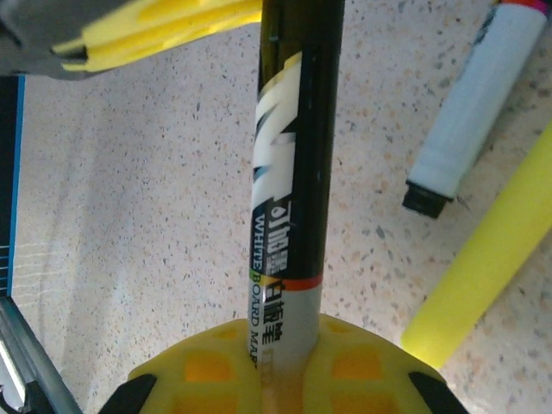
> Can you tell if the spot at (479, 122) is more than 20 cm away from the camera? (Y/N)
N.
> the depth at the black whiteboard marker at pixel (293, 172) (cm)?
Roughly 6.2 cm.
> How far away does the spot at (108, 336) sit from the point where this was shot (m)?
It's 0.291 m away.
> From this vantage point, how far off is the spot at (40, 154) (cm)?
Roughly 41.3 cm.
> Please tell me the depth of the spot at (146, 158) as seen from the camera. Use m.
Somewhere near 0.248 m.
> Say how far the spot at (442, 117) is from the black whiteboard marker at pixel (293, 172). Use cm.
It comes to 7.0 cm.
